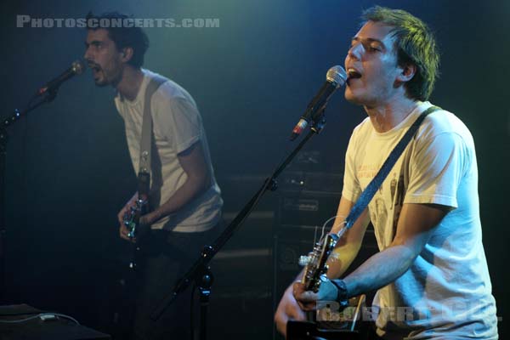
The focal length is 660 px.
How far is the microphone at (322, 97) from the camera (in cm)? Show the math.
Opposite edges: (338, 65), (294, 139)
Real size parallel to the image plane ≈ 34.1 cm
Apparent size = √((338 − 294)² + (139 − 65)²) = 86 px
Depth = focal length × real size / apparent size = 660 × 34.1 / 86 = 261.7 cm
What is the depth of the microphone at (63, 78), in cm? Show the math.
Opposite edges: (39, 94), (82, 60)
Real size parallel to the image plane ≈ 41.2 cm
Apparent size = √((82 − 39)² + (94 − 60)²) = 55 px
Depth = focal length × real size / apparent size = 660 × 41.2 / 55 = 494.4 cm
